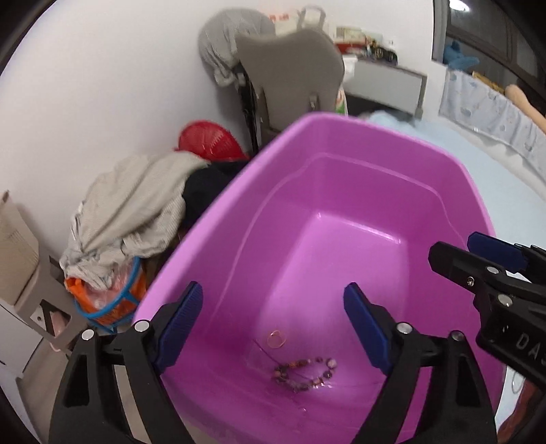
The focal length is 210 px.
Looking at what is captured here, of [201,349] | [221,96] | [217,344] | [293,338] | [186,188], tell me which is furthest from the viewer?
[221,96]

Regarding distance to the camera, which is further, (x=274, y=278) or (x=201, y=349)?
(x=274, y=278)

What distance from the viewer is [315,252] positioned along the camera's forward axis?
334 millimetres

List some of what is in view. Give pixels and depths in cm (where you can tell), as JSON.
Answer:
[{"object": "beaded bracelet", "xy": [304, 372]}, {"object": "tub", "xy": [341, 143], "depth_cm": 28.5}]

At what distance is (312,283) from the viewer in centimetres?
30.0

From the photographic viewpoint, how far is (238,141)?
1326 mm

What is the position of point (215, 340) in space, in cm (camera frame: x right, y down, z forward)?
(-5.2, 10.0, 16.4)

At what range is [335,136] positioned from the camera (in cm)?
28.0

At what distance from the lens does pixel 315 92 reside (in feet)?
2.05

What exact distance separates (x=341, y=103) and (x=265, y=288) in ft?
2.58

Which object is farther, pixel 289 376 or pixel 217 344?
pixel 289 376

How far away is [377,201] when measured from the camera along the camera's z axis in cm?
31.9

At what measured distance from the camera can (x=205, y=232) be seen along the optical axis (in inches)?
5.23

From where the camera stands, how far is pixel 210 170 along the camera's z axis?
658 mm

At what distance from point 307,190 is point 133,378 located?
311 mm

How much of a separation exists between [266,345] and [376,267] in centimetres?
20.9

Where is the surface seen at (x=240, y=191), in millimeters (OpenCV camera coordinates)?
(-25, -28, 158)

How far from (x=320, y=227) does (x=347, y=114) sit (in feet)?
2.25
